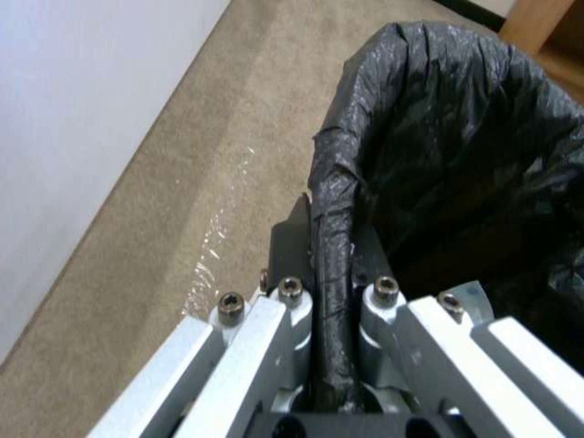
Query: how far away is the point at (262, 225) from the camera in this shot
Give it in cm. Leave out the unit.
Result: 60.0
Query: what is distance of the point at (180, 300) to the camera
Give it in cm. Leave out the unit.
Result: 49.2
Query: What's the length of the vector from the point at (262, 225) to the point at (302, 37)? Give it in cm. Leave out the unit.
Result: 58.6
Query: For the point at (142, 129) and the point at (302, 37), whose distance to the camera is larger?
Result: point at (302, 37)
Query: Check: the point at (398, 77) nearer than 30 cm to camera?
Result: yes
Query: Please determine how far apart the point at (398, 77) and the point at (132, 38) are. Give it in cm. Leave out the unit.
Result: 49.7
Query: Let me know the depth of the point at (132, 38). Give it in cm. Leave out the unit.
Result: 49.1
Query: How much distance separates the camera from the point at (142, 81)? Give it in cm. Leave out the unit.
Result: 54.8
